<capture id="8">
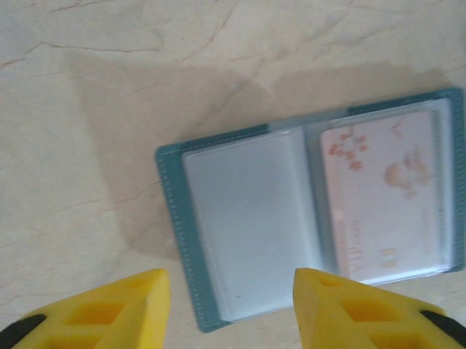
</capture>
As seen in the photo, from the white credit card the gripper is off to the left.
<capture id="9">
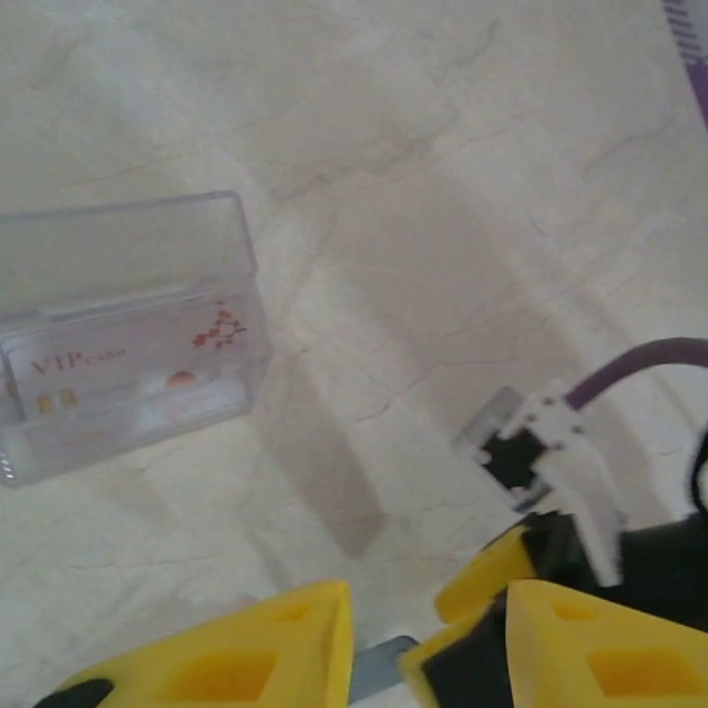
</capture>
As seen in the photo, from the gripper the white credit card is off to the left.
